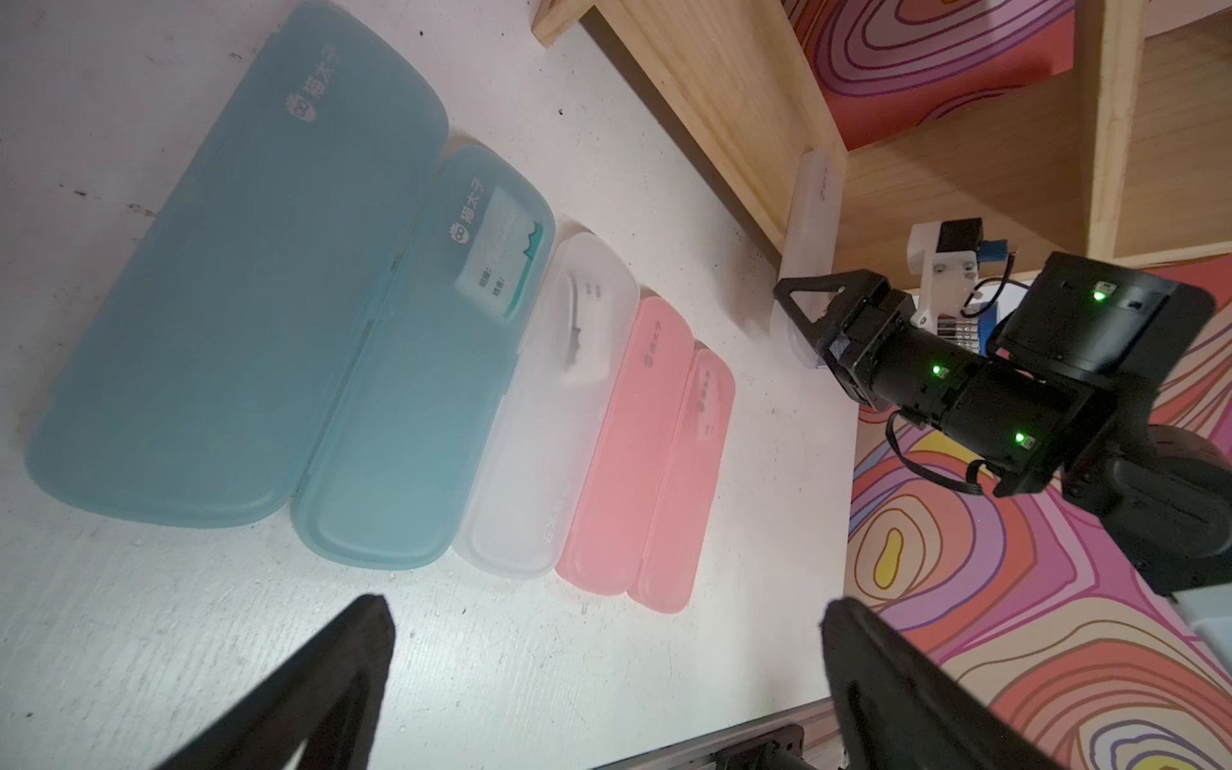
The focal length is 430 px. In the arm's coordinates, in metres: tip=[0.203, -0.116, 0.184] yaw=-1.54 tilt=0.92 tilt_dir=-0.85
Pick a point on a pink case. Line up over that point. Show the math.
Pink case: at (605, 543)
Where the gripper would land: (384, 507)
Gap right in the picture ≈ 0.151 m
Gap up in the picture ≈ -0.049 m
Picture right, in the arm's axes = (cos(yaw), sin(yaw)) = (cos(-1.54), sin(-1.54)) = (0.031, -1.000)
Picture up, in the arm's axes = (-sin(yaw), cos(yaw)) = (1.000, 0.031)
Move = gap right × picture right + gap up × picture up = 0.151 × (0.031, -1.000) + (-0.049) × (1.000, 0.031) = (-0.044, -0.153) m
Target = tip + move = (0.203, -0.116) + (-0.044, -0.153) = (0.159, -0.269) m
Distance to move = √((-0.044)² + (-0.153)²) = 0.159 m
Lined up to begin with (within 0.02 m)? 0.159 ≥ 0.02, so no
